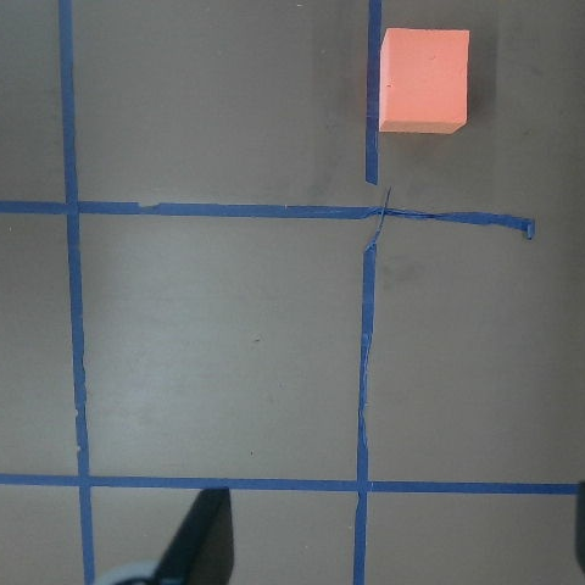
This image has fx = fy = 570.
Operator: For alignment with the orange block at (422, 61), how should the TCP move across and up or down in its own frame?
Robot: 1.2in to the right, then 7.6in up
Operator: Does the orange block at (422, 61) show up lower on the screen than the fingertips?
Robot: no
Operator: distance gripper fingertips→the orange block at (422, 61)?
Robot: 12.5in
